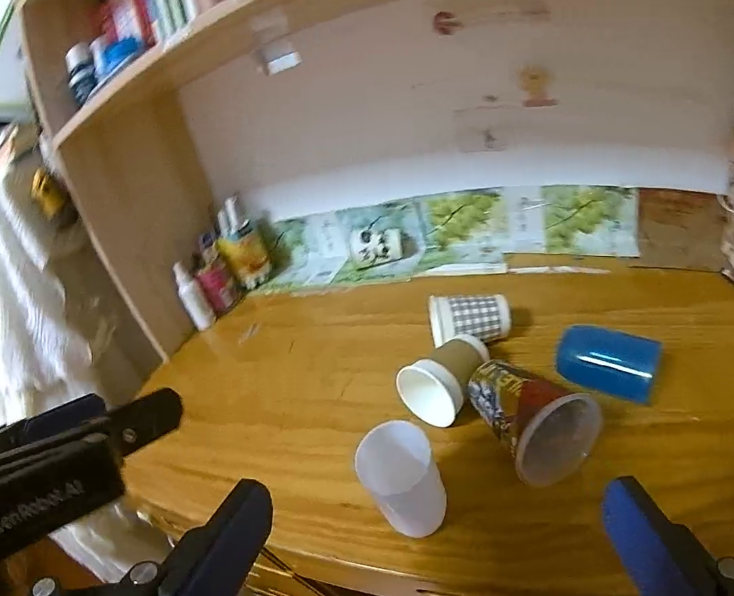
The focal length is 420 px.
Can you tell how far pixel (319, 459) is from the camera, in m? Depth: 0.411 m.
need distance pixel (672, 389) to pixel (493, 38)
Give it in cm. Looks like 51.2 cm.
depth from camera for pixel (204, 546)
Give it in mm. It's 80 mm away.
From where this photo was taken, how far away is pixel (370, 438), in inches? Around 11.9 in.
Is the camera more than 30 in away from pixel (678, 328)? No
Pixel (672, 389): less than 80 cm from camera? Yes
